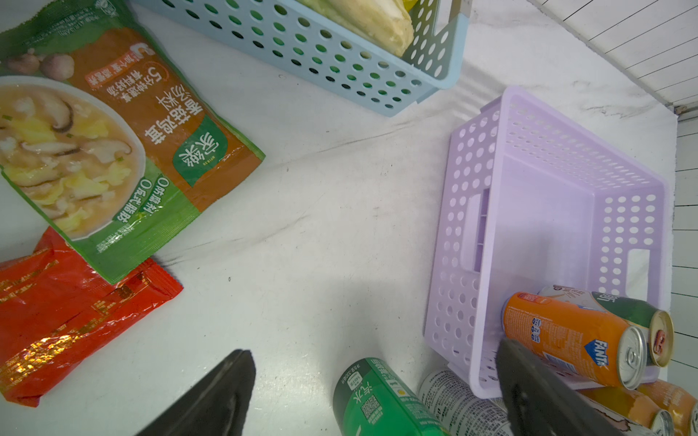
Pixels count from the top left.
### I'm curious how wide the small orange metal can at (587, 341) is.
Around 2.4 in across.

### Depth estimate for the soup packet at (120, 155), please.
Somewhere near 6.3 in.

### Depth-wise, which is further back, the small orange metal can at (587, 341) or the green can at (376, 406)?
It's the small orange metal can.

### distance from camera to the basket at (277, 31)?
6.6 in, roughly.

